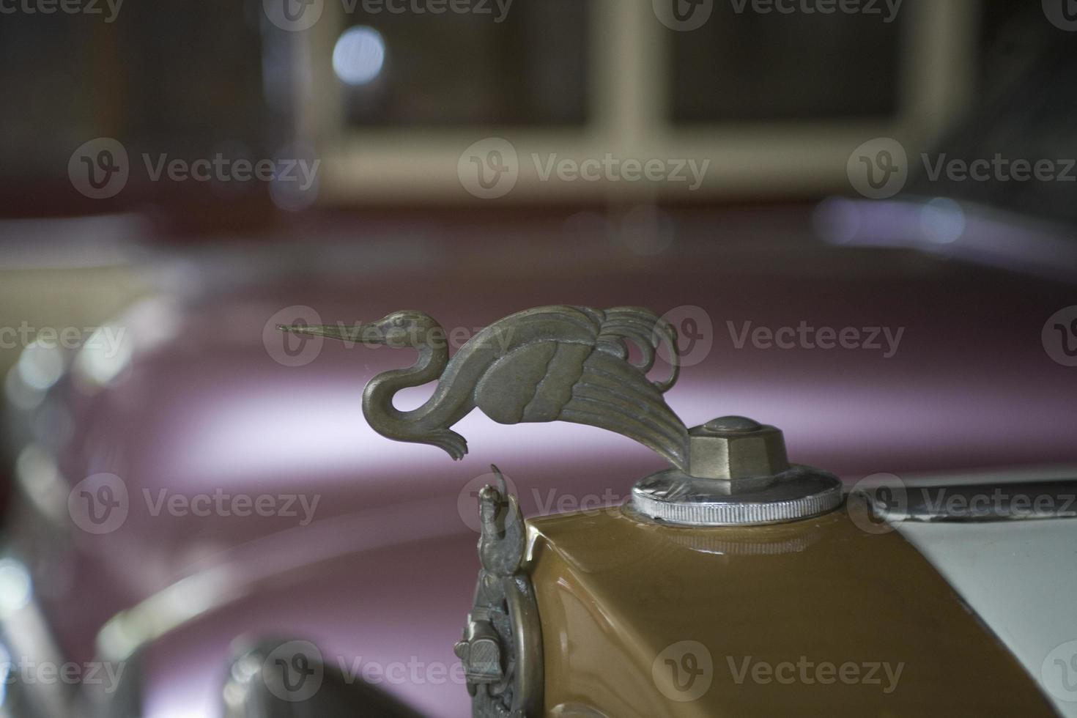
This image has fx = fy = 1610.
<question>How far would I have to move to get from the spot at 505,569 to the metal bird hood ornament @ 593,395 in a straight line? Round it.</question>
<answer>I get 3 inches.</answer>
<question>At what distance from the camera does the metal bird hood ornament @ 593,395 appear? Round it.</question>
<answer>It's 24 inches away.</answer>
<question>How far does the spot at 557,601 sit from the spot at 776,531? Round it.</question>
<answer>Roughly 3 inches in a straight line.</answer>
<question>How far is the spot at 557,601 from where the picture was taken? Round it.</question>
<answer>That's 22 inches.</answer>
<question>Is it more than 10 inches from the camera to the spot at 505,569? Yes or no?</question>
<answer>Yes.</answer>
<question>From the camera, how far is the spot at 776,531? Round it.</question>
<answer>Depth: 23 inches.</answer>
<question>From this vantage point, how far off is the spot at 760,457? Round it.</question>
<answer>About 24 inches.</answer>
